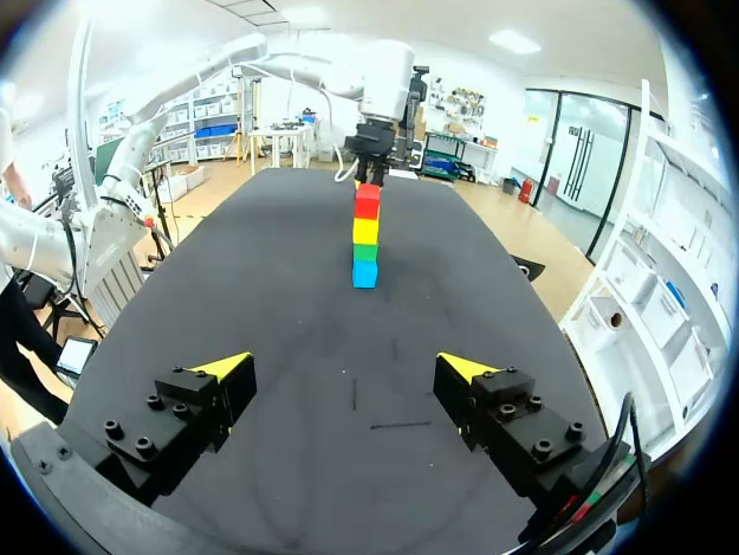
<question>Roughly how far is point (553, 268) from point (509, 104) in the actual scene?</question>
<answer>3.31 meters</answer>
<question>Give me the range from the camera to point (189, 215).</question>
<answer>2.12 meters</answer>
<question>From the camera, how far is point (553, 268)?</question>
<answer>2.01 meters</answer>
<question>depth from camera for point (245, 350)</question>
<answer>0.24 meters</answer>
